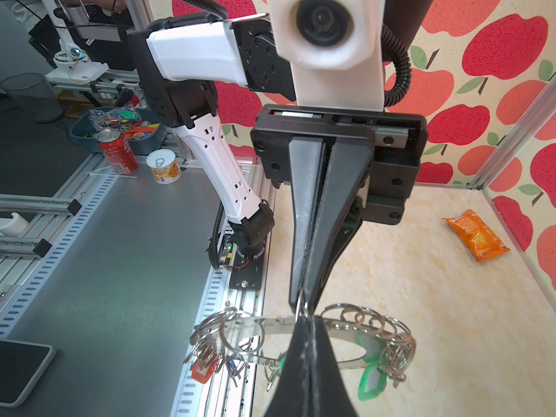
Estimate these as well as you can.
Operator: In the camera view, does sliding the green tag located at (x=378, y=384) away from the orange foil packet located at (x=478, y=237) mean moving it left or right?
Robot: left
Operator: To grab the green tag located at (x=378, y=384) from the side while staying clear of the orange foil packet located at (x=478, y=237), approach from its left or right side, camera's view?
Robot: left
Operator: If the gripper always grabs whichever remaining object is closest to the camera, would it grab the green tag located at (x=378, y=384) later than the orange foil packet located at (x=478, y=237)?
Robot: no
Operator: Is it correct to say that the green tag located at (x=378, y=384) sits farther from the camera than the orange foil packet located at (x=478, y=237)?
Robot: no
